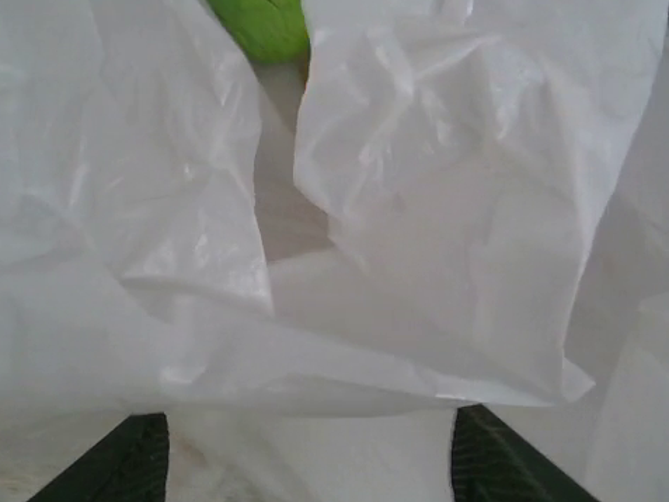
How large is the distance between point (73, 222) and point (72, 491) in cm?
15.1

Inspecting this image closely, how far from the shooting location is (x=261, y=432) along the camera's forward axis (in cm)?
24.2

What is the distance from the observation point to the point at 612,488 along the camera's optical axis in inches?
13.41

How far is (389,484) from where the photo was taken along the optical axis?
26.9 cm

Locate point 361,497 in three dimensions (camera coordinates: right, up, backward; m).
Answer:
(0.012, -0.115, -0.258)

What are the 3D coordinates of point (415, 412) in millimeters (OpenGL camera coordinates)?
(42, -85, -292)

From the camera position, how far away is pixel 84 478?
66mm

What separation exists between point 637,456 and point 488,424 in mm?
333

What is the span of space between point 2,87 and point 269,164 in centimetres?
13.3

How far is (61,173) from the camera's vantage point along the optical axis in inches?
7.70

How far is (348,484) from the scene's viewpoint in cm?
25.7

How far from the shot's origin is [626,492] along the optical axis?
1.128 ft

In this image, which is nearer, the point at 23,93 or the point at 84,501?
the point at 84,501

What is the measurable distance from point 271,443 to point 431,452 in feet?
0.306

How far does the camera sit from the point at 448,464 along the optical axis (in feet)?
0.960

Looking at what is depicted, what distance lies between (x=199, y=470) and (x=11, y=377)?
0.083 meters

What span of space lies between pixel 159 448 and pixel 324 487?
17.6cm

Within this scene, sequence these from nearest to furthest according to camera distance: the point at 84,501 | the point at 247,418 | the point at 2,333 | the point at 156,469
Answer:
the point at 84,501 → the point at 156,469 → the point at 2,333 → the point at 247,418

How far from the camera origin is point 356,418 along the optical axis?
27.2cm

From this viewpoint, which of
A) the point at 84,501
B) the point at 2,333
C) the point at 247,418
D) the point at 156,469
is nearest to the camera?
the point at 84,501

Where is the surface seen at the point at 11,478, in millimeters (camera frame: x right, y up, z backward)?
(-113, -80, -185)

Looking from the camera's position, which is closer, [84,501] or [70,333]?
[84,501]
